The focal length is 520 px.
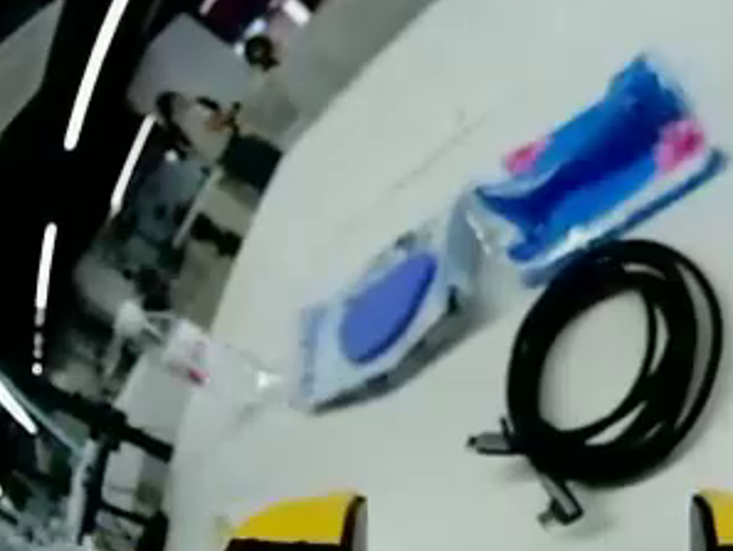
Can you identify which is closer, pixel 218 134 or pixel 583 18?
pixel 583 18

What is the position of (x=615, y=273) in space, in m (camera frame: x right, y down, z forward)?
(0.109, -0.001, 0.212)

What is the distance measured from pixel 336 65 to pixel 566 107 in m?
0.97

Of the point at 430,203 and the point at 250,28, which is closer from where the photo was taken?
the point at 430,203

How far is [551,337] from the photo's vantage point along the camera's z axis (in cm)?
23.5

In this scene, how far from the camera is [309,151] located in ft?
3.42

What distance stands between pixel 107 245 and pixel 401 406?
5.39 metres

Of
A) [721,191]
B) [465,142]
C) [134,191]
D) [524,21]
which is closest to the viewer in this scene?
[721,191]

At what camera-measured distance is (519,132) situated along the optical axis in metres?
0.37

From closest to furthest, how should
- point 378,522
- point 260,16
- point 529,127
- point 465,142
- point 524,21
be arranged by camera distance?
point 378,522
point 529,127
point 465,142
point 524,21
point 260,16

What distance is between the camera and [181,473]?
0.74m

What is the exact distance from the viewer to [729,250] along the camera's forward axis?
0.572 ft

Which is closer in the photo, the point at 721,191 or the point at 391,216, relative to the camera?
the point at 721,191

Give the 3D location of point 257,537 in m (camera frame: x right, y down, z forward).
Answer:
(-0.023, 0.047, 0.087)

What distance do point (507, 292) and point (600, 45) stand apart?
0.694ft

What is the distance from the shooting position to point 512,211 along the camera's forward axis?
0.932ft

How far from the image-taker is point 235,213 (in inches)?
172.42

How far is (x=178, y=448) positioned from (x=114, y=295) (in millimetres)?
4795

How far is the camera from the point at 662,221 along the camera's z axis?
0.701 feet

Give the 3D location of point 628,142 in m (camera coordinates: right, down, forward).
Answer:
(0.132, -0.070, 0.239)

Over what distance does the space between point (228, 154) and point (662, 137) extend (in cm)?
368.0

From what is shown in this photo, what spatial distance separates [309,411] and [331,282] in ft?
0.49

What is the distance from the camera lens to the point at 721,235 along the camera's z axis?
7.12 inches
